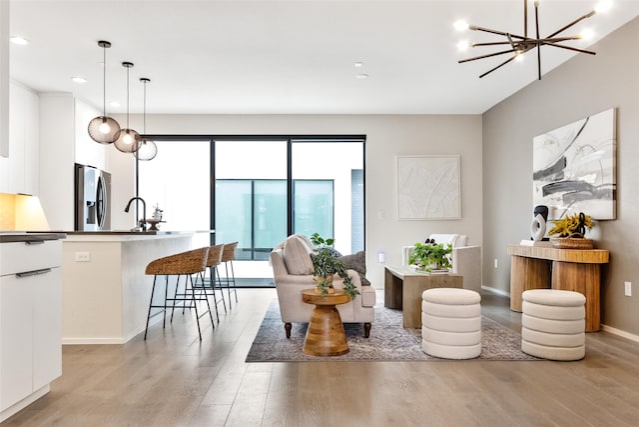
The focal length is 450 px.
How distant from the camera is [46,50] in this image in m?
4.61

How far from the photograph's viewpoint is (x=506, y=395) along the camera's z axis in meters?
2.63

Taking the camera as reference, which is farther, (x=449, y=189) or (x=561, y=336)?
(x=449, y=189)

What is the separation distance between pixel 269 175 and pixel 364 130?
1.75 meters

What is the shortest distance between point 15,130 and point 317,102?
153 inches

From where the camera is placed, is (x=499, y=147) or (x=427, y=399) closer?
(x=427, y=399)

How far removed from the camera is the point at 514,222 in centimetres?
622

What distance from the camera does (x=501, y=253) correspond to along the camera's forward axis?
664 centimetres

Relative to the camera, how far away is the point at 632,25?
3.98 metres

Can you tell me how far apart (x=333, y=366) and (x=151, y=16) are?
3.20 m

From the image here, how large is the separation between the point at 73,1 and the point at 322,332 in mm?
3262

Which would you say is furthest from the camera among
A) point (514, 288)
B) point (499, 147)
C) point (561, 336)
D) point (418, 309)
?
point (499, 147)

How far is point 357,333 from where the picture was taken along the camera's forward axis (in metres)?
4.17

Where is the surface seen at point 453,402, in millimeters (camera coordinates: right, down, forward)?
(749, 1052, 2523)

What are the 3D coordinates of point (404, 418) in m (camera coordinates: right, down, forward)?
(0.44, 1.05, 2.32)

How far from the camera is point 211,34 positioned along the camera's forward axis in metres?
4.19

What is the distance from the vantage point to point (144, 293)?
4.38m

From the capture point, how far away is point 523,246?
499cm

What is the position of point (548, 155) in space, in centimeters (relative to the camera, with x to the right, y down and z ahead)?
(267, -68, 528)

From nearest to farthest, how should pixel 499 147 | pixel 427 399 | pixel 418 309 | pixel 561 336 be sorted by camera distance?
pixel 427 399
pixel 561 336
pixel 418 309
pixel 499 147

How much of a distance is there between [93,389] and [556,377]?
9.57 ft

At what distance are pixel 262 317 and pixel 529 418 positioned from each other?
10.4 feet

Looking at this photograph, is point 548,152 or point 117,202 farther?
point 117,202
